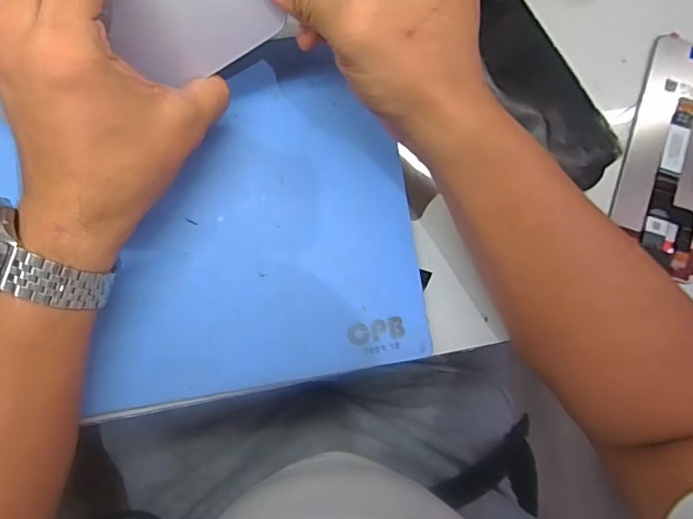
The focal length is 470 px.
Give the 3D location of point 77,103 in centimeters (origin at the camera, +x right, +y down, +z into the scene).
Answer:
(-11.3, -6.6, 18.4)

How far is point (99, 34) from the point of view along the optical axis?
0.607ft

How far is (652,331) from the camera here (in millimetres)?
271

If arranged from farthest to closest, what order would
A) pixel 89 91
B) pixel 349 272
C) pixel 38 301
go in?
1. pixel 349 272
2. pixel 38 301
3. pixel 89 91

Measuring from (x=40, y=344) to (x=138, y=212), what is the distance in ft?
0.262

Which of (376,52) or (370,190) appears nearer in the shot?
(376,52)

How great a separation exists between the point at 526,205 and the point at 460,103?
0.063m

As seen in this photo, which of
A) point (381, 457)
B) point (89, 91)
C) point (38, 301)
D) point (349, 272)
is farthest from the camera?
point (381, 457)

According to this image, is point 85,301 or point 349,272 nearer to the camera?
point 85,301

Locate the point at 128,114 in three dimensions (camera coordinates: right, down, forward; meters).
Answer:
(-0.099, -0.066, 0.202)

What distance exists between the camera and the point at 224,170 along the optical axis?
29.5 centimetres

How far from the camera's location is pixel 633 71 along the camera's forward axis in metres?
0.361

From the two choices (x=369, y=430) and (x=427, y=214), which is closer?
(x=427, y=214)

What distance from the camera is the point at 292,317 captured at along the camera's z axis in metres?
0.302

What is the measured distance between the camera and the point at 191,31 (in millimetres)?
233

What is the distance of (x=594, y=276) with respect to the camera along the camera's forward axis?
10.47 inches

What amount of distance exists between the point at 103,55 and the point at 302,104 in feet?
0.458

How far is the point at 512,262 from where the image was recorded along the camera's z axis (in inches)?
10.45

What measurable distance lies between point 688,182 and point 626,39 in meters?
0.109

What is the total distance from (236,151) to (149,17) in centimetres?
9.3

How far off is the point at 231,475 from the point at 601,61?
0.453 metres

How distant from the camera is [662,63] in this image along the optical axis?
361mm

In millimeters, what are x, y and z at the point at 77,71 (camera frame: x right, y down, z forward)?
(-110, -77, 180)
